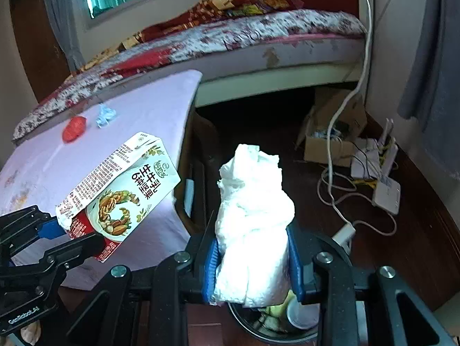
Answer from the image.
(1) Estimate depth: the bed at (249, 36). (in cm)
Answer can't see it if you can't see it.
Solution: 67.6
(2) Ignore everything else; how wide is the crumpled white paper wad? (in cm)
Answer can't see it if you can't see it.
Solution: 3.3
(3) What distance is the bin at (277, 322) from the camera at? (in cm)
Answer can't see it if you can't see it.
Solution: 40.6
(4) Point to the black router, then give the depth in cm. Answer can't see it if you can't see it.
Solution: can't see it
